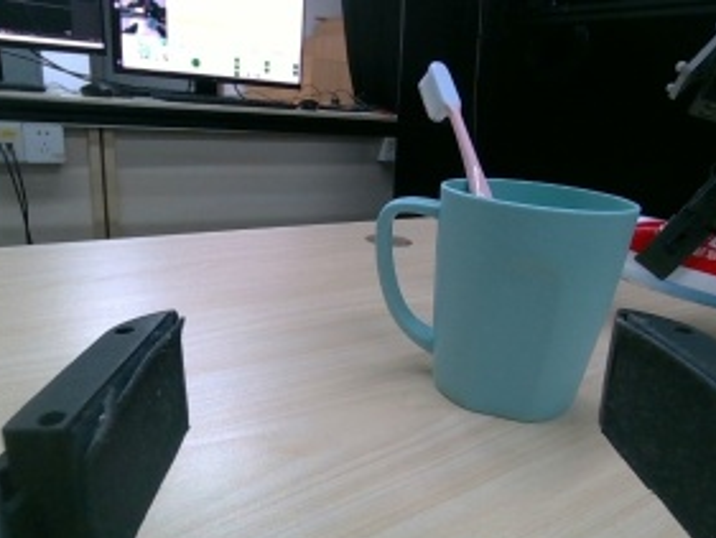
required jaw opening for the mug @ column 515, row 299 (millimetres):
109
